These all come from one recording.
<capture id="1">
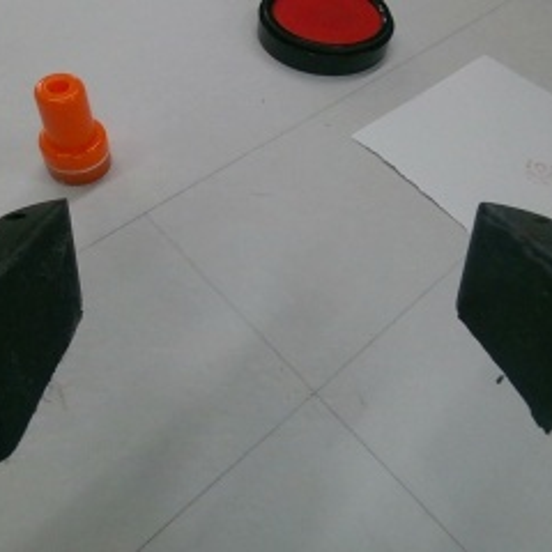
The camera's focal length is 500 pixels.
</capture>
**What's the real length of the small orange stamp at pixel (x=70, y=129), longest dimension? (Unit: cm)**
3.9

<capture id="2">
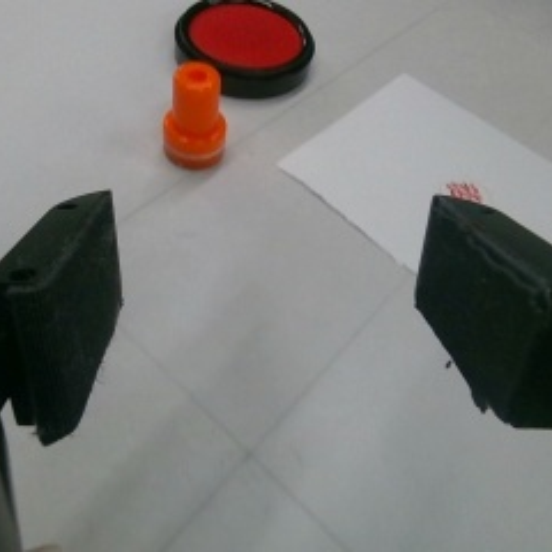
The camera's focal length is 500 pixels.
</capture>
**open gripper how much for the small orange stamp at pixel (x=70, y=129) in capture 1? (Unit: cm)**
2.3

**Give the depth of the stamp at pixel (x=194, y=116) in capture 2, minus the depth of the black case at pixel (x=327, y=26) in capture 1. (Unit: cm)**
-5.6

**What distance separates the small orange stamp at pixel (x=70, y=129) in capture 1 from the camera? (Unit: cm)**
18.2

